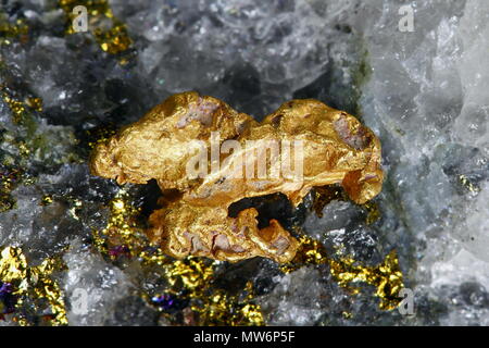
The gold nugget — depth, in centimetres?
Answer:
4.8
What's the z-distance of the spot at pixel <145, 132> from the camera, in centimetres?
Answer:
4.8
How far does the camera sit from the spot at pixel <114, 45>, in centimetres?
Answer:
5.4
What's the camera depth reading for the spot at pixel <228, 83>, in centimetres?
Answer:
5.5
